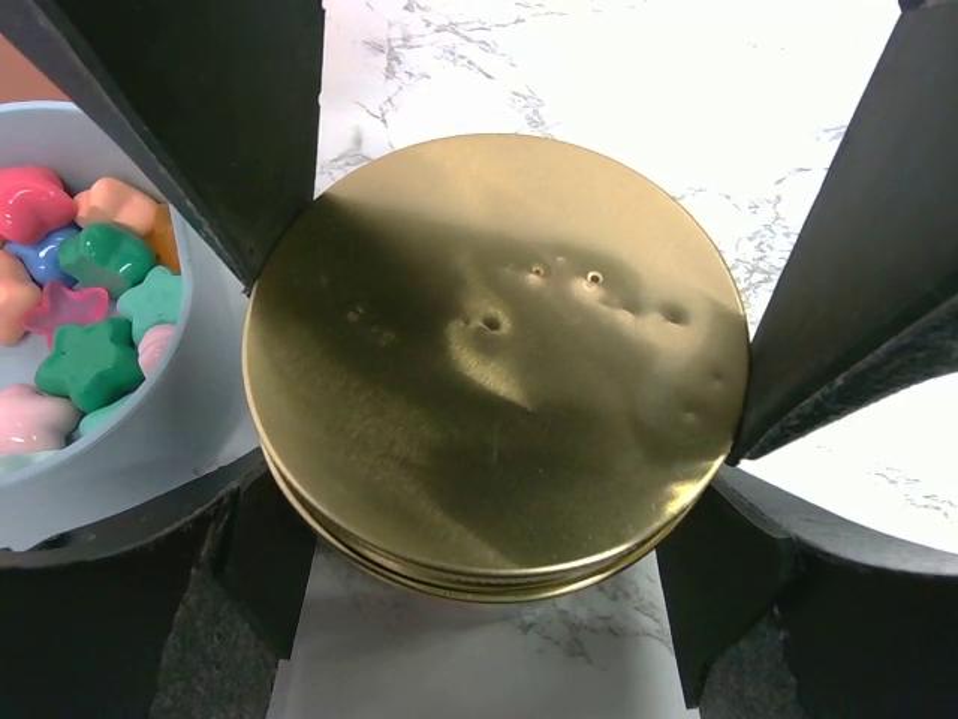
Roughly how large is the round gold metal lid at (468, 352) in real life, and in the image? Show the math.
Real size: about 7.7 cm
Endpoints: (248, 323), (743, 389)
Size in pixels = sqrt((743 - 248)^2 + (389 - 323)^2) = 499 px
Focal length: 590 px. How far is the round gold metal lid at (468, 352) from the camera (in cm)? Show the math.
Depth = focal length * real size / size in pixels = 590 * 7.7 / 499 = 9.1 cm
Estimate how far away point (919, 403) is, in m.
0.169
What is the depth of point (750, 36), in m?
0.245
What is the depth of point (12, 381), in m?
0.151
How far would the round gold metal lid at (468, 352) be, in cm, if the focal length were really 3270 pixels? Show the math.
Depth = focal length * real size / size in pixels = 3270 * 7.7 / 499 = 50.5 cm
